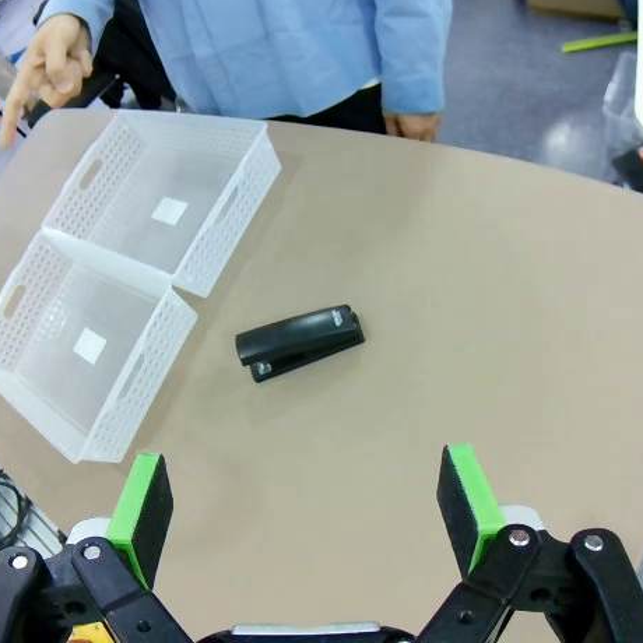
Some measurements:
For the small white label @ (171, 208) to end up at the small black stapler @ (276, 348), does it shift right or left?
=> right
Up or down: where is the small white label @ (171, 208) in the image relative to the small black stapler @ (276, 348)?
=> up
